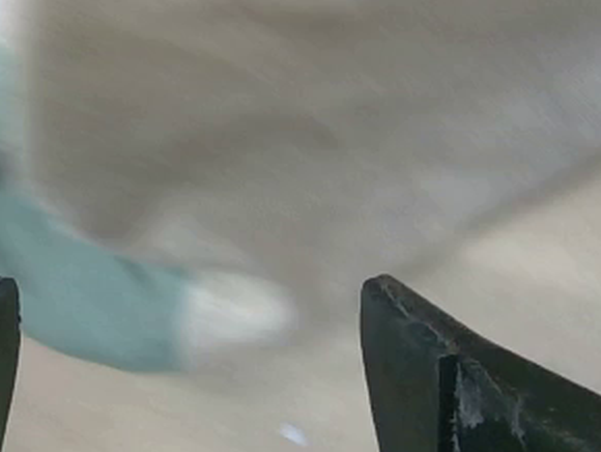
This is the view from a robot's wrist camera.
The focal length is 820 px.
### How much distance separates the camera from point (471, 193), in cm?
22.1

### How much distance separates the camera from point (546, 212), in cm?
21.3

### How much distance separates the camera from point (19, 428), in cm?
31.4

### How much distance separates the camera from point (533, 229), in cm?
21.5

